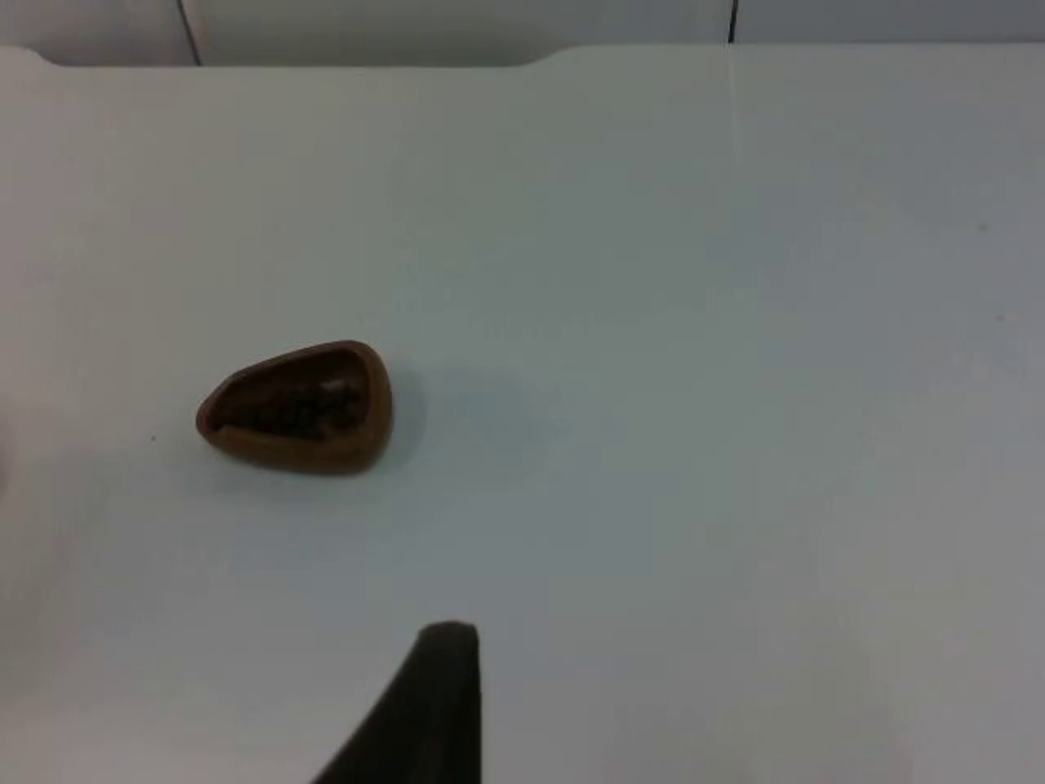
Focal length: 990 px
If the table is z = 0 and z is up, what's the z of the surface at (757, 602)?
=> 0.000 m
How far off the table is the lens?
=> 0.387 m
